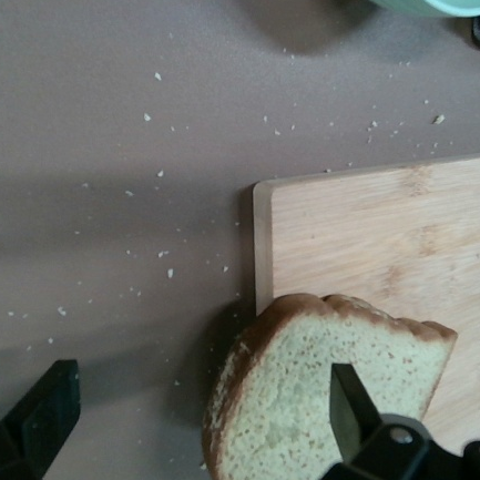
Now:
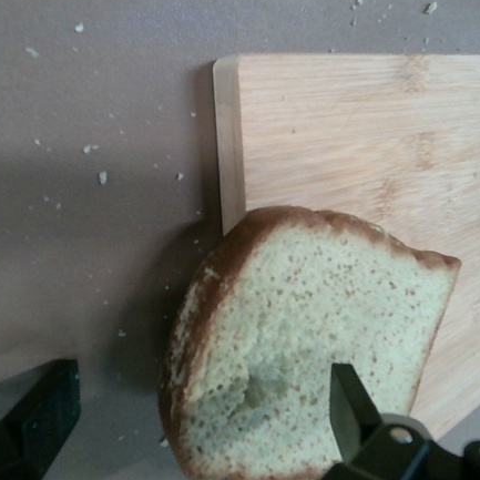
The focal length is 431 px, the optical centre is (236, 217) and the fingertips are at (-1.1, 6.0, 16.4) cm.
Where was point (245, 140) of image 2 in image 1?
[274, 247]
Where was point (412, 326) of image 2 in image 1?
[410, 388]
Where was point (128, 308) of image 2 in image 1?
[182, 365]
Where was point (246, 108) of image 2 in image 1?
[276, 224]
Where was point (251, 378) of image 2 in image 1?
[272, 425]
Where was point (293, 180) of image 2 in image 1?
[312, 272]
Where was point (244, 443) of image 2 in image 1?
[263, 474]
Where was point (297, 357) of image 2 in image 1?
[308, 411]
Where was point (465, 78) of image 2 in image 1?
[467, 178]
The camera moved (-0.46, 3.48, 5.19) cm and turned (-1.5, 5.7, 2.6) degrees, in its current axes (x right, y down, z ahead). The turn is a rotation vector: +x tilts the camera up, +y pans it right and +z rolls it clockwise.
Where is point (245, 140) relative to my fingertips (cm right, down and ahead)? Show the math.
Match in image 1: (274, 247)
Lens distortion: small
With the camera's turn undone = (274, 247) rotated by (1.5, -5.7, -2.6) degrees = (232, 235)
Shift in y = 235 - 140 = 95 px
Pixels from centre = 235 - 217 = 18 px
Depth = (focal length * move down - pixels from centre * move ahead) / shift = (431 * 3.48 - 18 * 5.19) / 95 = (1499.88 - 93.42) / 95 = 1406.46 / 95 = 14.8 cm
Right of the camera = (x - centre x) * depth / focal length = (245 - 236) * 14.8 / 431 = 0.3 cm
Down from the camera = (y - centre y) * depth / focal length = (140 - 217) * 14.8 / 431 = -2.6 cm
Offset = (right, down, depth) - fingertips = (0.3, -2.6, 14.8) - (-1.1, 6.0, 16.4) = (1.4, -8.6, -1.6) cm
Is that point where the fingertips would close? no
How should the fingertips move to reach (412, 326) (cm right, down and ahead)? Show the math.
Match in image 1: (410, 388)
Lens distortion: small
With the camera's turn undone = (410, 388) rotated by (1.5, -5.7, -2.6) degrees = (367, 363)
Shift in x = 367 - 412 = -45 px
Pixels from centre = 367 - 236 = 131 px
Depth = (focal length * move right - pixels from centre * move ahead) / shift = (431 * (-0.46) - 131 * 5.19) / (-45) = (-198.26 - 679.89) / (-45) = -878.15 / (-45) = 19.5 cm
Right of the camera ~ 8.1 cm
Down from the camera ~ 5.0 cm
Offset = (right, down, depth) - fingertips = (8.1, 5.0, 19.5) - (-1.1, 6.0, 16.4) = (9.2, -1.0, 3.1) cm
Is that point where the fingertips would close? no
